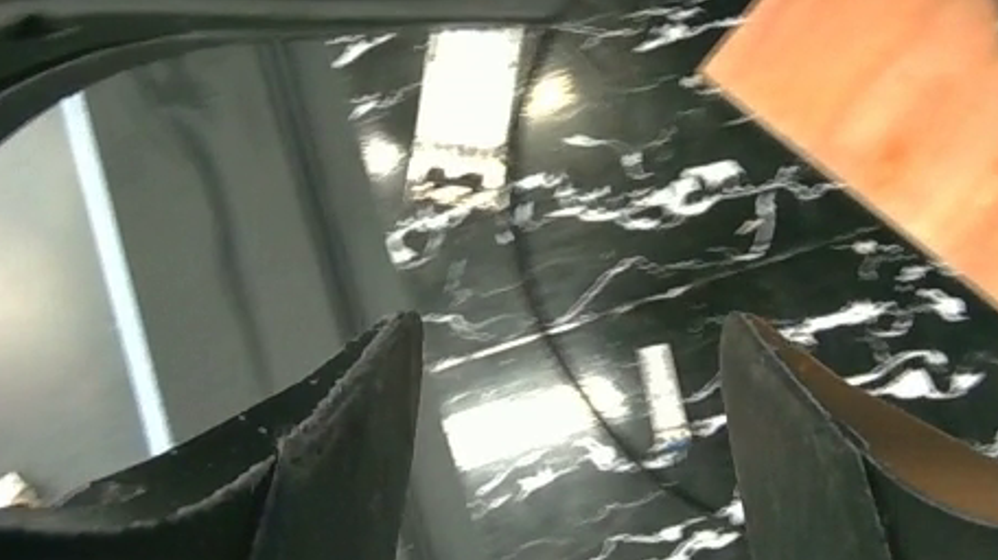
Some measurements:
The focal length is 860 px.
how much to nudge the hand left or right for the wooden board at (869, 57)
16.6 cm to the right.
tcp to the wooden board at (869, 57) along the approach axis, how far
29.7 cm.
